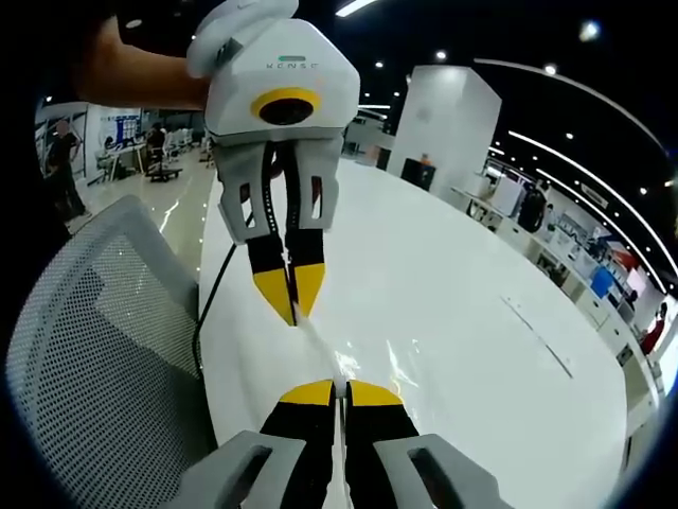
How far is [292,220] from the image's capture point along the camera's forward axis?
0.486 feet

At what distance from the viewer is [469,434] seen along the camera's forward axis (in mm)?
169

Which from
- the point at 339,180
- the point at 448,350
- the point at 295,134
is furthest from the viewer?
the point at 339,180

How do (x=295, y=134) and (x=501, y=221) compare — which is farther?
(x=501, y=221)

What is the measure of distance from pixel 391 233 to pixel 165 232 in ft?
7.49

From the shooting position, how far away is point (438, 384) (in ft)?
0.74

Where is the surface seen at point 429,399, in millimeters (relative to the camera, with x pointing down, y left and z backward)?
(145, -102, -207)

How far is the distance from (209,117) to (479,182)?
2503mm

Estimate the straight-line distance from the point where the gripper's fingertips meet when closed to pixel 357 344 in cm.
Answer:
13.3

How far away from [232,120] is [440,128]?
8.743ft

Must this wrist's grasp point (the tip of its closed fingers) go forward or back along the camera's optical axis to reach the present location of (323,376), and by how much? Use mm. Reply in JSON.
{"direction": "forward", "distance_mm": 84}

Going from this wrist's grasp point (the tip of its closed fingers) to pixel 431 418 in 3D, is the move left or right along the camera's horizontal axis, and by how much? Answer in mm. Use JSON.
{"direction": "right", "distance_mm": 88}

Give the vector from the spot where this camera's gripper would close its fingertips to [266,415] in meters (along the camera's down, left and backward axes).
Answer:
(0.074, 0.077, -0.035)

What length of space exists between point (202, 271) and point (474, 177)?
256.9cm

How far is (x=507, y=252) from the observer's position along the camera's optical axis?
30.06 inches

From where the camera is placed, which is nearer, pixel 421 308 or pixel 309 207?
pixel 309 207

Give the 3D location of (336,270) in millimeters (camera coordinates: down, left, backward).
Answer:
(0, 5, -368)

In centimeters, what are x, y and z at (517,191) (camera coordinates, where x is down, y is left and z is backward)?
(-75.8, -169.9, -152.9)

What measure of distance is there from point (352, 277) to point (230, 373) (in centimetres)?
23.9

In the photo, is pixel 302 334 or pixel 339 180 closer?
pixel 302 334

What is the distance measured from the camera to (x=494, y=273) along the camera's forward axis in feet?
1.77

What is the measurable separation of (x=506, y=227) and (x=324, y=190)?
2173 mm

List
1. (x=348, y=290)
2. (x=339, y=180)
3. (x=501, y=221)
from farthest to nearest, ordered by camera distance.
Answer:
(x=501, y=221) > (x=339, y=180) > (x=348, y=290)

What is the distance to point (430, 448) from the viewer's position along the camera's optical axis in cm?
4.8

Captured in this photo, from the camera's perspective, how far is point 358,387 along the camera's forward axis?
9.5 cm

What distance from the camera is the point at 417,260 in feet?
1.55

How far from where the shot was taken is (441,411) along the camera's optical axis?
0.19 m
